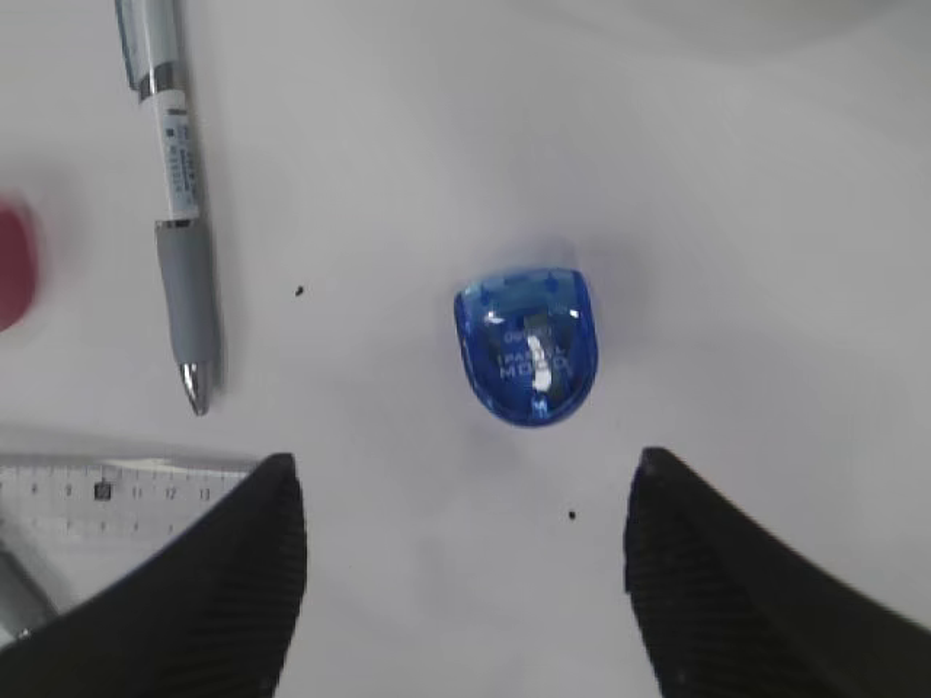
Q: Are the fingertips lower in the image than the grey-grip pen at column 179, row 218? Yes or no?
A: yes
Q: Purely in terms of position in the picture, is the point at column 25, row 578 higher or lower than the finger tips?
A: lower
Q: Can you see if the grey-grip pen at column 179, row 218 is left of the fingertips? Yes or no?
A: yes
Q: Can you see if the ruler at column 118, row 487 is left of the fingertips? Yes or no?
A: yes
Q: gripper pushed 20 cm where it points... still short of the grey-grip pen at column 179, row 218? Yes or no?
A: no
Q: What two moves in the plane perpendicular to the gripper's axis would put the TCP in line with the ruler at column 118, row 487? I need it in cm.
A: 10.2 cm left, 6.3 cm down
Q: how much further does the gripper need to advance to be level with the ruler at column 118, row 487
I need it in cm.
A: roughly 8.0 cm
